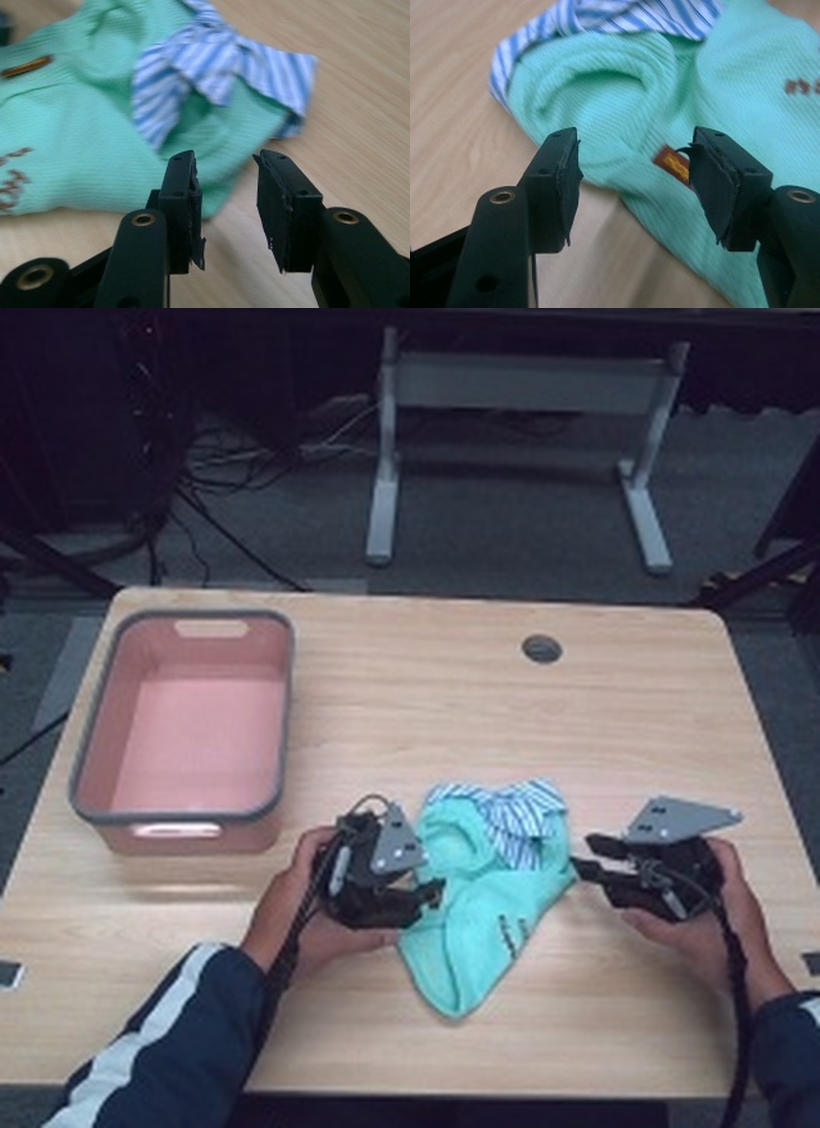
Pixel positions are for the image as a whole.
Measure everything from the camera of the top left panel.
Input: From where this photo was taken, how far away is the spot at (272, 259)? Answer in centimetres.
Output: 12.8 cm.
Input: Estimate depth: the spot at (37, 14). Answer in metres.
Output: 0.201 m.
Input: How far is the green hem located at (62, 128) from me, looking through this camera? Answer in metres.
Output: 0.141 m.
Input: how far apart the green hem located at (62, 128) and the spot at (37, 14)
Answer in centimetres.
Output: 11.8 cm.
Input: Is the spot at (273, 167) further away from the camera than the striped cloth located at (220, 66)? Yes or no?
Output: No.
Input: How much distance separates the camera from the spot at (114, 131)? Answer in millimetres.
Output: 136 mm.
